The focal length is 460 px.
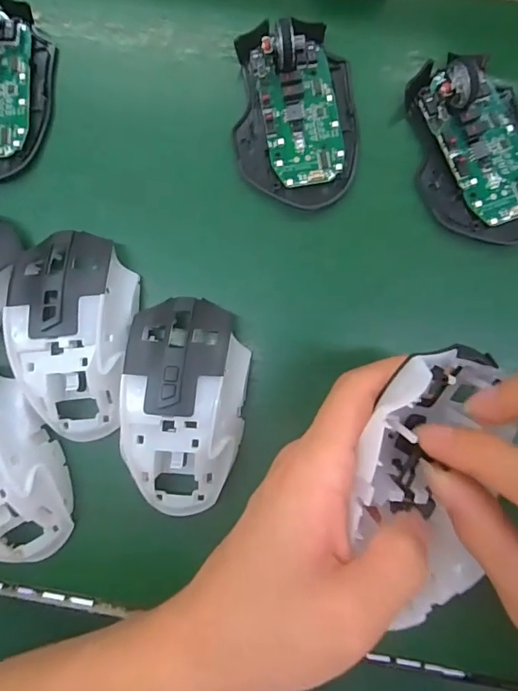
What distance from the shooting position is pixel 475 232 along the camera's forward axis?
0.265 metres

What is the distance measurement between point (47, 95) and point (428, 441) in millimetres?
295

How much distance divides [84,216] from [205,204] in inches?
2.90

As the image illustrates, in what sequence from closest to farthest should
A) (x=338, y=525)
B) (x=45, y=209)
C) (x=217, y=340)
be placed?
(x=338, y=525) → (x=217, y=340) → (x=45, y=209)

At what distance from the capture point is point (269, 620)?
16.3cm

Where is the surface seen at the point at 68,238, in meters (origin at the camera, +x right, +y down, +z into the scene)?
(-0.109, -0.061, 0.261)

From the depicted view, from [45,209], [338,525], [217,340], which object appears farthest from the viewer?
[45,209]

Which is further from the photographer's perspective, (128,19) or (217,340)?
(128,19)

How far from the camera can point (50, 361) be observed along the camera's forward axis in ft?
0.806

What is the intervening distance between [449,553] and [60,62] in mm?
350

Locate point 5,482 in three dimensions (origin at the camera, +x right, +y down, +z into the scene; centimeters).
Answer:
(-12.9, 6.9, 24.4)

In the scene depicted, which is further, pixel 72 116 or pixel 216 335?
pixel 72 116

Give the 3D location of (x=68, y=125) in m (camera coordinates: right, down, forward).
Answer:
(-0.120, -0.139, 0.281)

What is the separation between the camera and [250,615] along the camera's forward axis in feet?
0.549

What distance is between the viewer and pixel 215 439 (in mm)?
243

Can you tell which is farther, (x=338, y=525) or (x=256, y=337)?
(x=256, y=337)

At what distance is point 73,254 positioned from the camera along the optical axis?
256mm

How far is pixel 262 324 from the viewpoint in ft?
0.912

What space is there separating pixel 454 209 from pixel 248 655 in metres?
0.242

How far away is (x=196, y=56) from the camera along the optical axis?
28.2 cm

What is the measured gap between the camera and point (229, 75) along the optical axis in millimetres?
279

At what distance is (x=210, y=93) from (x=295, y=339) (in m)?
0.163

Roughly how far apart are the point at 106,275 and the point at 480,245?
0.218 metres
